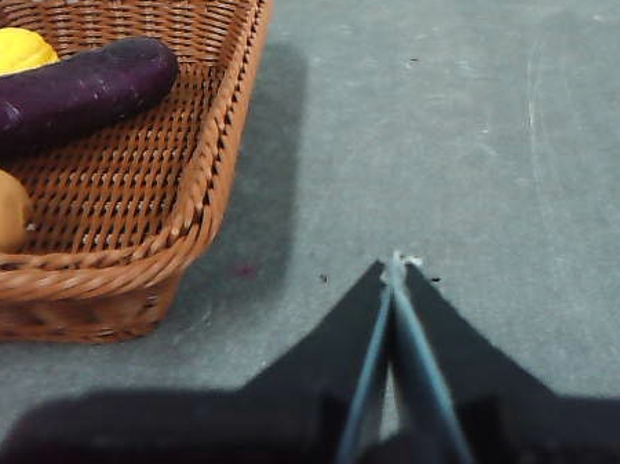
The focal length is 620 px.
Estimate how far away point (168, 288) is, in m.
0.239
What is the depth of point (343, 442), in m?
0.075
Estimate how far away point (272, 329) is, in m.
0.265
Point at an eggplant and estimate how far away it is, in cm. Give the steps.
Position in the image: (53, 103)
Opposite edges: (50, 63), (73, 138)
Span in the image = √((73 - 50)² + (138 - 63)²) = 78 px
Actual span ≈ 3.9 cm
Depth = focal length × actual span / span in the image = 620 × 3.9 / 78 = 31.0 cm
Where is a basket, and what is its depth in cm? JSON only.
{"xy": [130, 197], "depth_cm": 30.9}
